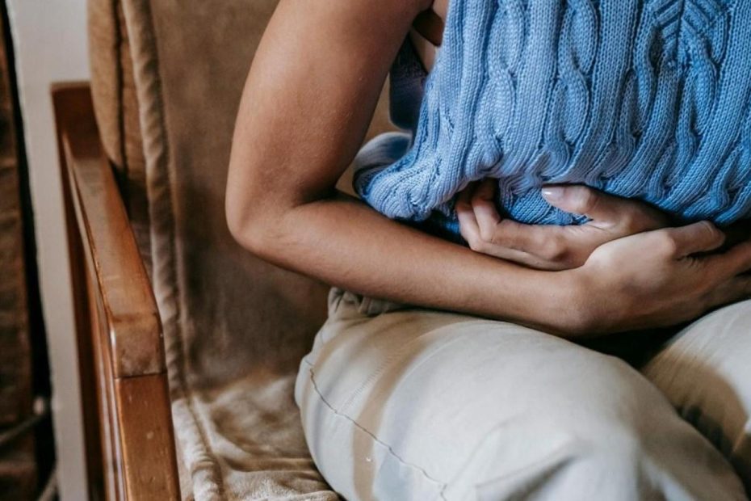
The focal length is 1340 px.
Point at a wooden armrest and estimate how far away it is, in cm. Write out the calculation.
Location: (108, 239)
Endpoints: (65, 86), (147, 372)
Size in pixels = √((147 − 65)² + (372 − 86)²) = 298 px
True size ≈ 27.0 cm
Depth = focal length × true size / size in pixels = 1340 × 27.0 / 298 = 121.4 cm
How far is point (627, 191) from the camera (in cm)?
117.7
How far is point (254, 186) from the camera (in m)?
1.222
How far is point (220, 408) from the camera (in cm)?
142.7
